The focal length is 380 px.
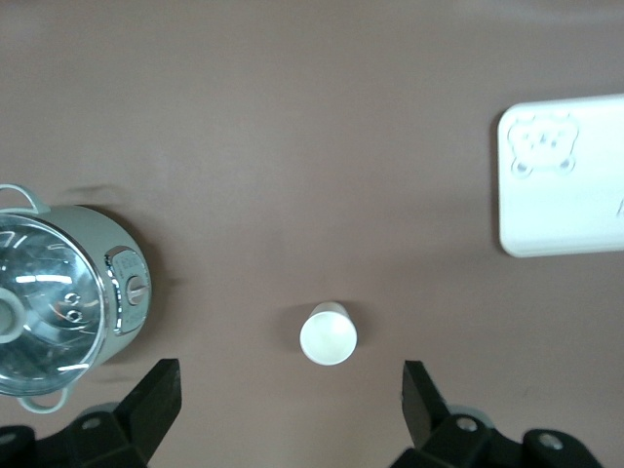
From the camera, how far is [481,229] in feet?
1.894

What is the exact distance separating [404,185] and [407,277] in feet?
0.467

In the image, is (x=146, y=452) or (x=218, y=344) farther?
(x=218, y=344)

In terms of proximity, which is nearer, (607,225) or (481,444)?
(481,444)

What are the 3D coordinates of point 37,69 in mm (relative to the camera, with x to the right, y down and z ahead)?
(-423, -257, 572)

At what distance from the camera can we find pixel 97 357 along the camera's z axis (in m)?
0.494

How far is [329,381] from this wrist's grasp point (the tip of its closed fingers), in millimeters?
486

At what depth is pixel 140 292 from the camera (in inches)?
21.12

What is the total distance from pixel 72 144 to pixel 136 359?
14.13 inches

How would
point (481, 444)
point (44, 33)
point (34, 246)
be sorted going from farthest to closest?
point (44, 33) > point (34, 246) > point (481, 444)

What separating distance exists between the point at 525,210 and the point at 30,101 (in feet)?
2.541

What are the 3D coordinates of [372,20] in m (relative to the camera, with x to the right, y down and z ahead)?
(0.084, -0.316, 0.546)

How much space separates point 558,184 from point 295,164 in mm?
395

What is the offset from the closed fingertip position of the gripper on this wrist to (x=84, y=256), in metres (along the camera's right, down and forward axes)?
(-0.278, -0.039, 0.305)

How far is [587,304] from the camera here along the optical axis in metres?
0.585

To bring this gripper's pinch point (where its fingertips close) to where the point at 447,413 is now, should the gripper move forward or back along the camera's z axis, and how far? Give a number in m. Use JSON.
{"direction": "back", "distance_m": 0.049}

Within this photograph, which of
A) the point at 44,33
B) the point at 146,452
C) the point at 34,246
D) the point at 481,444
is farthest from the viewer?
the point at 44,33

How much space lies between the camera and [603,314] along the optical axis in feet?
1.922

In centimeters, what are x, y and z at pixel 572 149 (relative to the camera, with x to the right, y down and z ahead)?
(38.2, -13.1, 55.4)

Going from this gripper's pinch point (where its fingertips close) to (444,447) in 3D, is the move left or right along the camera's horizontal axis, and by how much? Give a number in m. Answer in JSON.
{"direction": "right", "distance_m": 0.043}

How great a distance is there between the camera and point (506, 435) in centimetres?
61.6

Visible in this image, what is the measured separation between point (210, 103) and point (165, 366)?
50.6 cm

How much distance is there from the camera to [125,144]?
0.581 m

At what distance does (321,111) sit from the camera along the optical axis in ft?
1.852

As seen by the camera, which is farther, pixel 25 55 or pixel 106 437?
pixel 25 55

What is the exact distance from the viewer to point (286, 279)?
599mm

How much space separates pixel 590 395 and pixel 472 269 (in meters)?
0.285
